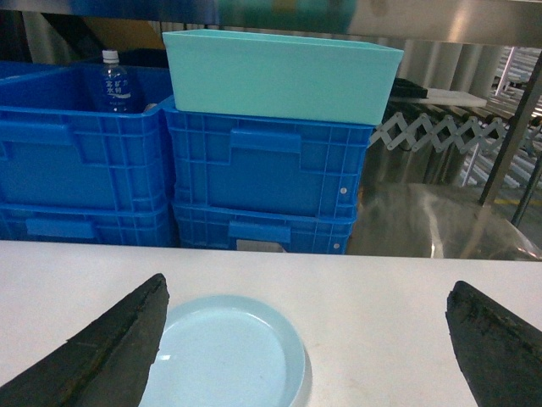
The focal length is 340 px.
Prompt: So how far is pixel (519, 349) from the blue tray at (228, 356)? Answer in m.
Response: The distance is about 0.346 m.

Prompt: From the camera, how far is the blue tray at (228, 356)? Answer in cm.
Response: The blue tray at (228, 356) sits about 37.6 cm away.

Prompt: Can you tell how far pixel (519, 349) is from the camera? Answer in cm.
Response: The camera is 7.4 cm from pixel (519, 349).

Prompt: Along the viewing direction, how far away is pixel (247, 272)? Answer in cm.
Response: I'd estimate 50.8 cm.

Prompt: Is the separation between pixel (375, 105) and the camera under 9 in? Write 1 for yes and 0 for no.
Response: 0

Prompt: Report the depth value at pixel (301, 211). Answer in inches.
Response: Approximately 22.4 in.

